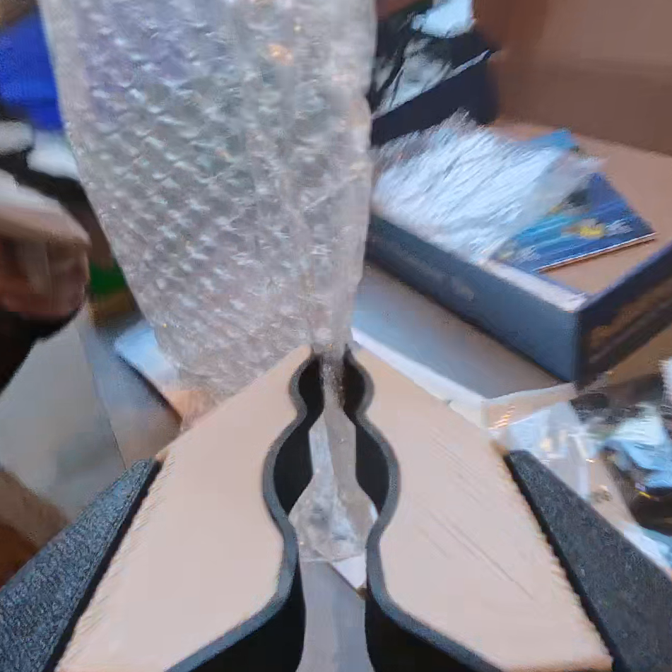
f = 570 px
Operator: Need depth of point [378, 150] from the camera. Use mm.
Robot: 534 millimeters
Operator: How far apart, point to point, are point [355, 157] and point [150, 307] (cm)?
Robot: 8.5 centimeters
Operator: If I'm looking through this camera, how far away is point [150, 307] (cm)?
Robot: 17.8 centimeters
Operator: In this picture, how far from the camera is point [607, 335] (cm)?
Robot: 30.8 centimeters
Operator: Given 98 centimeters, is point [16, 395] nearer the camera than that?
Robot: nope
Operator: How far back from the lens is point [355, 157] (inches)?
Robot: 5.0 inches
